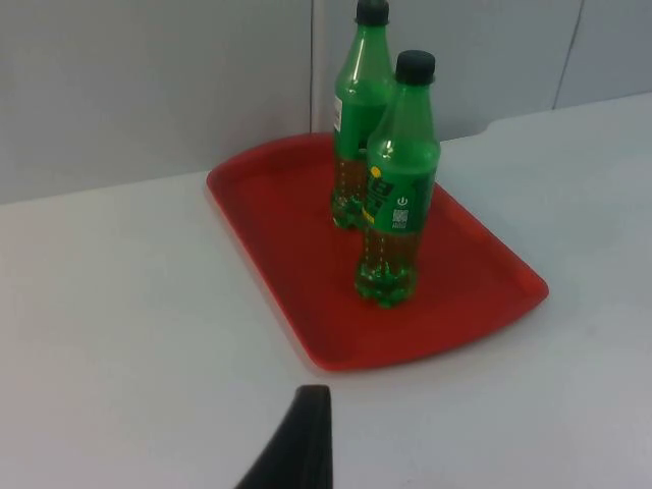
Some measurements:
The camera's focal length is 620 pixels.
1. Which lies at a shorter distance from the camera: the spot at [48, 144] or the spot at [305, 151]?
the spot at [48, 144]
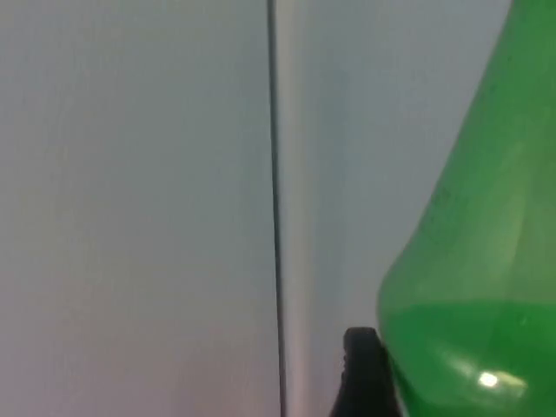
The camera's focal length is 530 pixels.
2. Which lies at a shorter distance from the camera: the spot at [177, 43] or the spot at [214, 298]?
the spot at [177, 43]
